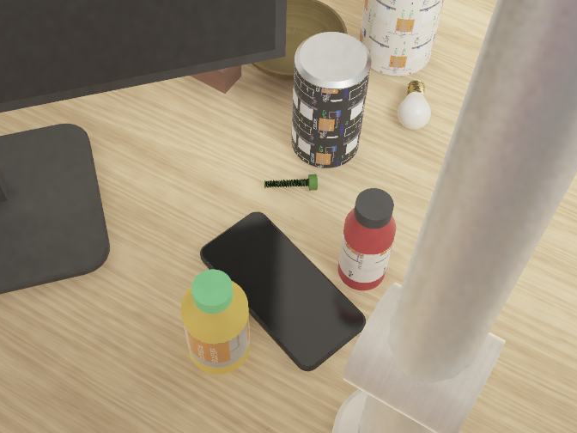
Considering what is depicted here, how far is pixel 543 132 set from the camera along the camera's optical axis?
0.931 feet

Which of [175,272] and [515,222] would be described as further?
[175,272]

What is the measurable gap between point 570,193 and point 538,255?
79 mm

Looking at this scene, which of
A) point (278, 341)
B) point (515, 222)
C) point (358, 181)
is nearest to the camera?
point (515, 222)

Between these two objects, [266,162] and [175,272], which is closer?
[175,272]

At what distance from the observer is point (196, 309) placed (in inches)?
23.55

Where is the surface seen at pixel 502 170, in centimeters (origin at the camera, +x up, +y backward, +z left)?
(1.7, -30.4, -8.0)

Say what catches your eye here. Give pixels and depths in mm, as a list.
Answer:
- bottle (367,240): 642 mm
- bulb (414,106): 782 mm
- phone (285,290): 698 mm

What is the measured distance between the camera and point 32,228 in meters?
0.725

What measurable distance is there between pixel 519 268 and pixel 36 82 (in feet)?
1.339

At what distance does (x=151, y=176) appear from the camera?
0.770 m

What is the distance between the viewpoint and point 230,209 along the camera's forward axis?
2.467 feet

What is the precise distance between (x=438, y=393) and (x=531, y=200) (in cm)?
16.9

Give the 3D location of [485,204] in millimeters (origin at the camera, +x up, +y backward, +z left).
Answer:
(5, -322, -78)

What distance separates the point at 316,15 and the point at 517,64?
615mm

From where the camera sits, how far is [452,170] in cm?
33.1

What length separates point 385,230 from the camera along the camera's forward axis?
2.101 ft

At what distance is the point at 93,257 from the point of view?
2.330ft
